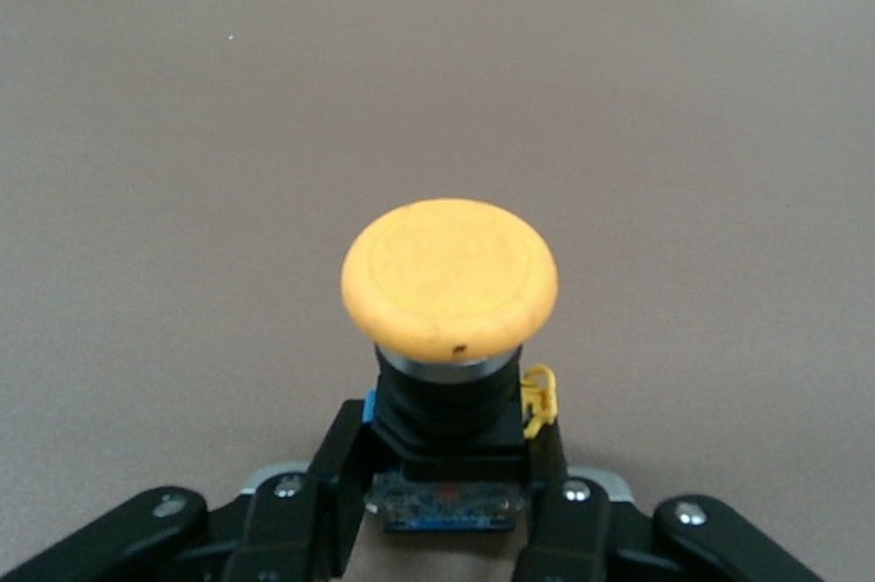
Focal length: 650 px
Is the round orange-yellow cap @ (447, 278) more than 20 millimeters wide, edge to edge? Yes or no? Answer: yes
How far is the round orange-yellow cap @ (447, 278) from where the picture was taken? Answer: 10.8 centimeters
